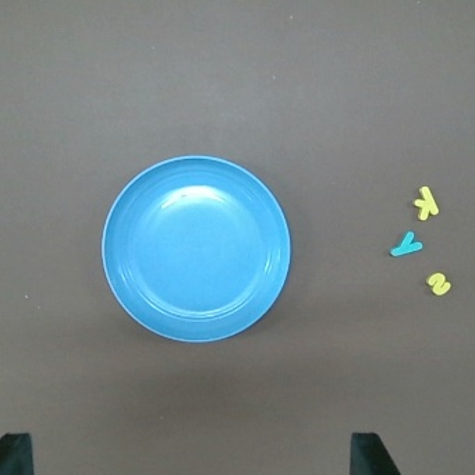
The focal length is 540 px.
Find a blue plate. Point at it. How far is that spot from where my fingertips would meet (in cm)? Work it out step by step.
Where the fingertips would meet: pixel (193, 445), depth ≈ 16.4 cm
Blue plate: pixel (197, 241), depth ≈ 58.5 cm
Forward = object depth - fingertip depth = 58.5 - 16.4 = 42.1 cm
Right of the fingertips ≈ -2.2 cm
Down from the fingertips ≈ -6.2 cm
Total distance = √(forward² + right² + down²) = √(42.1² + (-2.2)² + (-6.2)²) = 42.6 cm
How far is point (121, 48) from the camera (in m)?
0.57
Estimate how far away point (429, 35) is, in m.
0.57
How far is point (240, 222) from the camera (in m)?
0.58
